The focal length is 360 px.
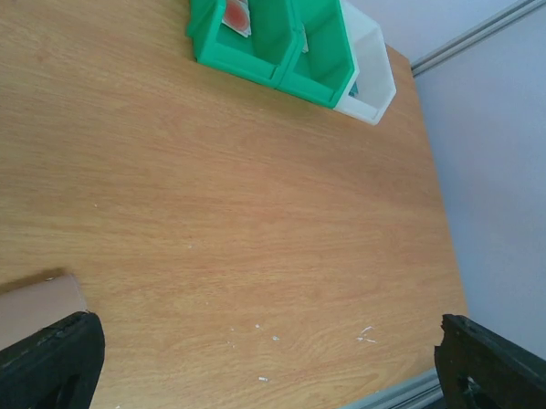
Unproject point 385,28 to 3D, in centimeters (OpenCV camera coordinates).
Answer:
(25.5, -39.8, 81.2)

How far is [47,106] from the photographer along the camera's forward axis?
314mm

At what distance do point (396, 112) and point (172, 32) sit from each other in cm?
53.1

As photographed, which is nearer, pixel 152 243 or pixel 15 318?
pixel 15 318

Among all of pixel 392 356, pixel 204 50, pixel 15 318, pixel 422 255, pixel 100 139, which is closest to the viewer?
pixel 15 318

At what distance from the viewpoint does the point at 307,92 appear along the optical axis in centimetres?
52.5

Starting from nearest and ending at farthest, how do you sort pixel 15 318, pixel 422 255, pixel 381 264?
1. pixel 15 318
2. pixel 381 264
3. pixel 422 255

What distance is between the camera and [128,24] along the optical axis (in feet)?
1.290

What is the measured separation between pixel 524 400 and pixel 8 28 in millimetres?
419

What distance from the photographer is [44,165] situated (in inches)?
11.81

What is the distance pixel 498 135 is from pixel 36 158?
85.4 cm

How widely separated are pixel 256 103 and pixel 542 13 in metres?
0.684

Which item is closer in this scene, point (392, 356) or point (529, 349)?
point (392, 356)

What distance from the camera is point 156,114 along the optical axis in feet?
1.269

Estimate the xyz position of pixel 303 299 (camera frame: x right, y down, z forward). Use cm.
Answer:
(3.9, 12.1, 45.4)

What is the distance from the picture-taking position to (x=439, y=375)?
0.302 feet

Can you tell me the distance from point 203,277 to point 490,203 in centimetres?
68.4

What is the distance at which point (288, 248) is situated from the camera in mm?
461

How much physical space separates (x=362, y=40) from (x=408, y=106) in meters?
0.240

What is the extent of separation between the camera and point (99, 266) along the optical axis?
308 mm

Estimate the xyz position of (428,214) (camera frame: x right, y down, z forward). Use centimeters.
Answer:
(32.7, 2.0, 75.5)

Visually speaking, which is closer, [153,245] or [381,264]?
[153,245]

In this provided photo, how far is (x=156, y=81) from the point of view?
39.8 cm
